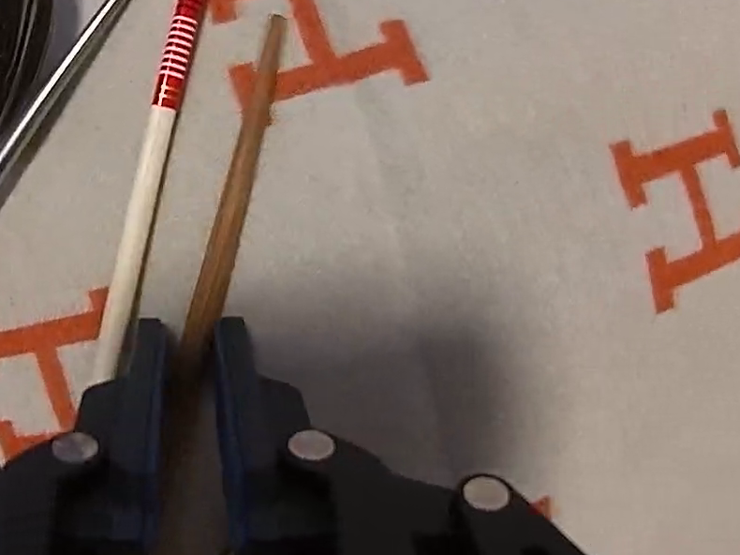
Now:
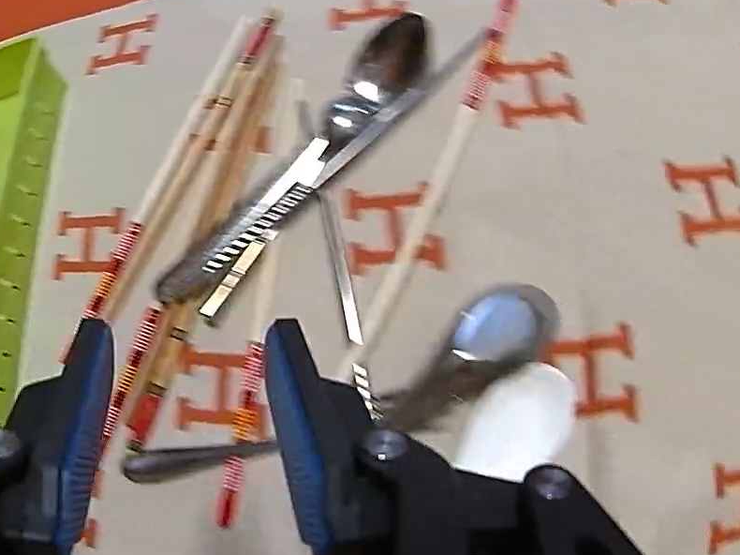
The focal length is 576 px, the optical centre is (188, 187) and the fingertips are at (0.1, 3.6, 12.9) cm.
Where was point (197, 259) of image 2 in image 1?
out of view
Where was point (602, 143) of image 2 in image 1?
[468, 122]
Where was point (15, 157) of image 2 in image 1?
out of view
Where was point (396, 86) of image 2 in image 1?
out of view
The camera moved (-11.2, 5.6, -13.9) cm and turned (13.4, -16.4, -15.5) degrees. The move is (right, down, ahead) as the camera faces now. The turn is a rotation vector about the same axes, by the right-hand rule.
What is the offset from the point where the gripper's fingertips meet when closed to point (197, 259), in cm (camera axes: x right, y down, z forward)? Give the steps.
In image 1: out of view, so can't triangulate
Estimated depth ~ 29.4 cm
Right of the camera = (x - centre x) * depth / focal length = (197 - 188) * 29.4 / 576 = 0.5 cm
Down from the camera = (y - centre y) * depth / focal length = (259 - 187) * 29.4 / 576 = 3.7 cm
From the fingertips = (right, down, depth) - fingertips = (0.5, 3.7, 29.4) - (0.1, 3.6, 12.9) = (0.4, 0.1, 16.5) cm
If I closed now, would that point be between the fingertips? no
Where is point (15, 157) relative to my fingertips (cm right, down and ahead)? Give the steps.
In image 1: out of view, so can't triangulate
Estimated depth ~ 34.0 cm
Right of the camera ~ -10.6 cm
Down from the camera ~ -1.8 cm
From the fingertips = (right, down, depth) - fingertips = (-10.6, -1.8, 34.0) - (0.1, 3.6, 12.9) = (-10.7, -5.4, 21.1) cm
If I closed now, would that point be between the fingertips? no
